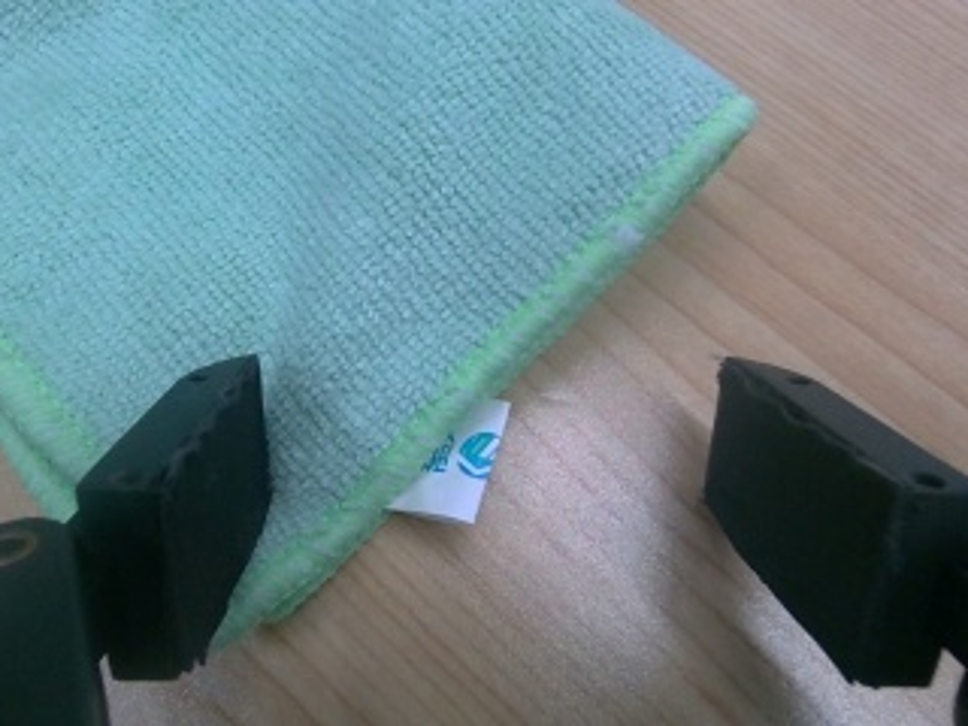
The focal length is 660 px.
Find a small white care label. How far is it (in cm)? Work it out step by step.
Pixel: (443, 494)
Edge pixels: (428, 516), (507, 421)
Apparent size = √((507 - 428)² + (516 - 421)²) = 124 px
True size ≈ 2.0 cm
Depth = focal length × true size / apparent size = 660 × 2.0 / 124 = 10.6 cm
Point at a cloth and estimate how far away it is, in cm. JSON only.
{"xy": [158, 189], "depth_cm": 10.7}
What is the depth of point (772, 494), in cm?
7.7
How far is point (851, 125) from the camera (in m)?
0.132
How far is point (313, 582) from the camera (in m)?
0.100
